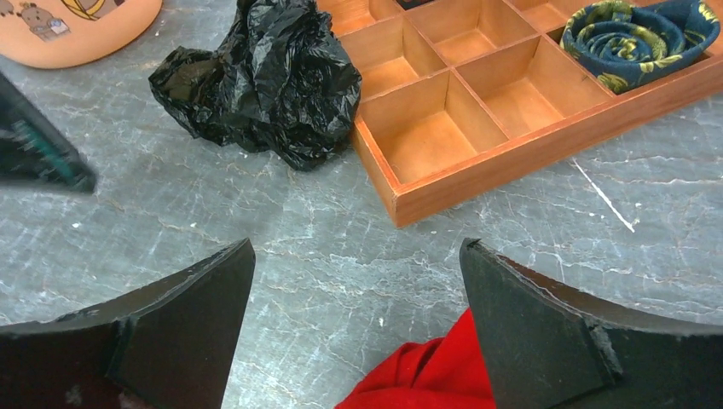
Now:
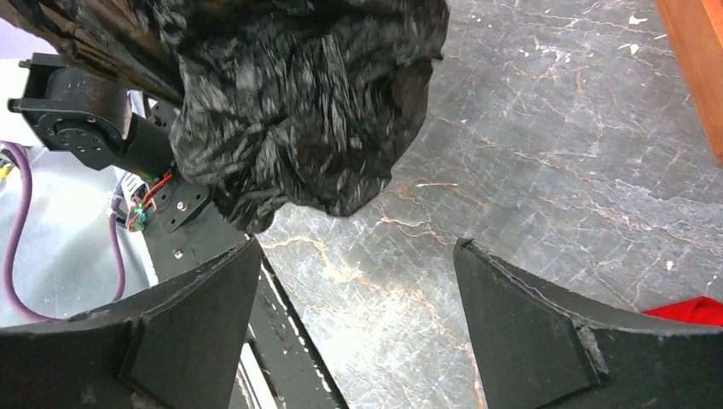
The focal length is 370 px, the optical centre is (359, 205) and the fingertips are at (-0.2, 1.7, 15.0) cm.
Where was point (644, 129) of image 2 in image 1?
[343, 207]
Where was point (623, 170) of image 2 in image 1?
[334, 245]
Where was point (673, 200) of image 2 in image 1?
[373, 263]
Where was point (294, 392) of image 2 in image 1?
out of view
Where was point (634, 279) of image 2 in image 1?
[358, 343]
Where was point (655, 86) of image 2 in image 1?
[345, 172]
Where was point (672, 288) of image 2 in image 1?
[386, 342]
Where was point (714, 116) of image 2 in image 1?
[382, 191]
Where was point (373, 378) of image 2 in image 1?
out of view
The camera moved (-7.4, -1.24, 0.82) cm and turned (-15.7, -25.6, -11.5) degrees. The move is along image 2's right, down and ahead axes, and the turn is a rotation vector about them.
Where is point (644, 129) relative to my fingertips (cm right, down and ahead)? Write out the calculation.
In image 1: (343, 207)
Lens distortion: small
With the camera's turn undone = (343, 207) rotated by (15.7, 25.6, 11.5) degrees = (531, 112)
Shift in x = 531 - 644 = -113 px
Pixels from centre = 531 - 359 = 172 px
Depth = (focal length · move right - pixels from centre · move ahead) / shift = (370 · (-7.4) - 172 · 0.82) / (-113) = (-2738 - 141.04) / (-113) = -2879.04 / (-113) = 25.5 cm
Right of the camera ≈ 19.9 cm
Down from the camera ≈ -5.4 cm
From the fingertips = (right, down, depth) - fingertips = (19.9, -5.4, 25.5) - (-0.2, 1.7, 15.0) = (20.1, -7.1, 10.5) cm
Is that point where the fingertips would close? no
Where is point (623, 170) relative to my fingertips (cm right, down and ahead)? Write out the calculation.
In image 1: (334, 245)
Lens distortion: small
With the camera's turn undone = (334, 245) rotated by (15.7, 25.6, 11.5) degrees = (510, 153)
Shift in x = 510 - 623 = -113 px
Pixels from centre = 510 - 359 = 151 px
Depth = (focal length · move right - pixels from centre · move ahead) / shift = (370 · (-7.4) - 151 · 0.82) / (-113) = (-2738 - 123.82) / (-113) = -2861.82 / (-113) = 25.3 cm
Right of the camera ≈ 18.3 cm
Down from the camera ≈ -2.4 cm
From the fingertips = (right, down, depth) - fingertips = (18.3, -2.4, 25.3) - (-0.2, 1.7, 15.0) = (18.5, -4.1, 10.3) cm
Is that point where the fingertips would close? no
